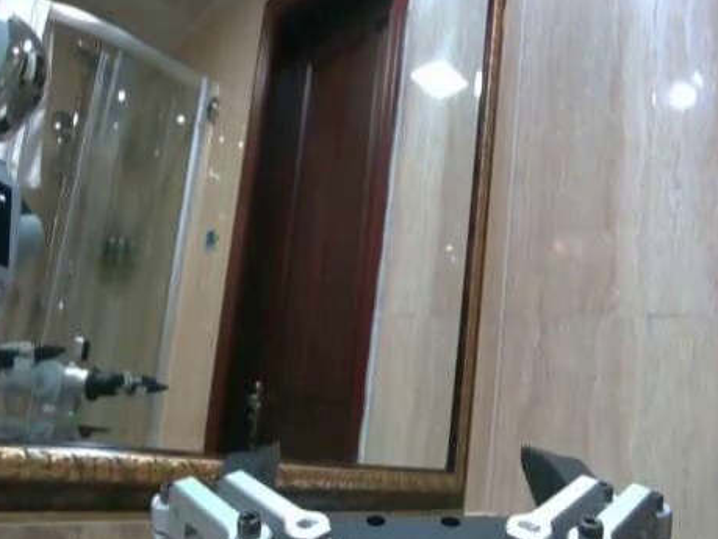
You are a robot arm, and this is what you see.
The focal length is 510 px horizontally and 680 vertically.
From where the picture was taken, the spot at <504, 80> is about 105cm away.
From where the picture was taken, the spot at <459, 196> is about 103cm away.
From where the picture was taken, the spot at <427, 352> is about 103cm away.
